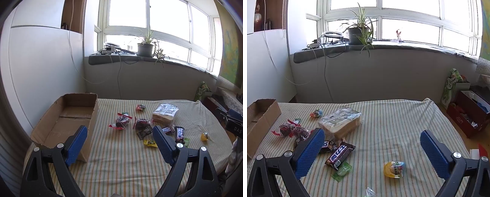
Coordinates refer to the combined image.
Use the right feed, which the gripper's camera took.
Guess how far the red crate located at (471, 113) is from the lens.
Roughly 54.2 centimetres.
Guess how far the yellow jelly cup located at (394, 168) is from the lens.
Roughly 19.5 centimetres.
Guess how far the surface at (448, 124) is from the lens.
Roughly 29.5 centimetres.
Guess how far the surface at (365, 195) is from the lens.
Roughly 15.9 centimetres.
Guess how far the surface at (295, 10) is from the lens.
Roughly 57.7 centimetres.
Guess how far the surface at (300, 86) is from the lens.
Roughly 78.2 centimetres.
